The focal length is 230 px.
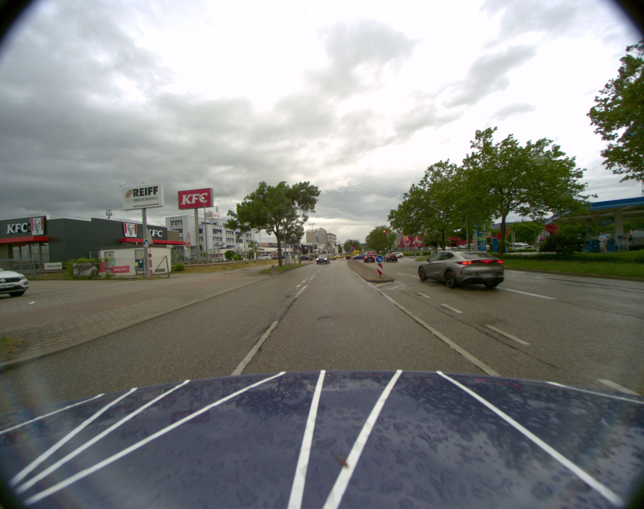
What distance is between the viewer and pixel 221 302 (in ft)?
27.6

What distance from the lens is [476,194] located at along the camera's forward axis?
21.3m

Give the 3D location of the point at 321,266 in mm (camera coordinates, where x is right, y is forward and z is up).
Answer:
(-231, 30801, -1260)

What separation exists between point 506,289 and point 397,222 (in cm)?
2630

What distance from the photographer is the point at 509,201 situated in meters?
20.0

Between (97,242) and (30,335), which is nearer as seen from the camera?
(30,335)

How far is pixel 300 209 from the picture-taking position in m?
24.1

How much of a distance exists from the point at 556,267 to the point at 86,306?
2513 cm

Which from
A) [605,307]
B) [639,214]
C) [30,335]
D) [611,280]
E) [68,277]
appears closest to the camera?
[30,335]

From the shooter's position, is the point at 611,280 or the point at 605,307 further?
the point at 611,280

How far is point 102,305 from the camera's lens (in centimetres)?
781

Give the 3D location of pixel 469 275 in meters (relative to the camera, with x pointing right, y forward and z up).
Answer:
(5.26, 8.14, -0.67)

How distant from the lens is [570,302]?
23.2ft

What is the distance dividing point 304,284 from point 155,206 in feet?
37.2

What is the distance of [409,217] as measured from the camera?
33.6 m

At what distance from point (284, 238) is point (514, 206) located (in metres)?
24.7

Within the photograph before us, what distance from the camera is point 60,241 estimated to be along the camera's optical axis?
23415 mm

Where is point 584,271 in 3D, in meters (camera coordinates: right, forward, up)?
(14.65, 12.70, -0.80)

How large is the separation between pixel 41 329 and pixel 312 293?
298 inches

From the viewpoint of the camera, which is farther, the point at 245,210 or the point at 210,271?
the point at 210,271

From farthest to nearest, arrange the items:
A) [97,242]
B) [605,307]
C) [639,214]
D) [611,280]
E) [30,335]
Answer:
1. [639,214]
2. [97,242]
3. [611,280]
4. [605,307]
5. [30,335]

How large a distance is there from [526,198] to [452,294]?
58.1 feet

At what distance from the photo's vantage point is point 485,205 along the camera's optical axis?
66.1 ft
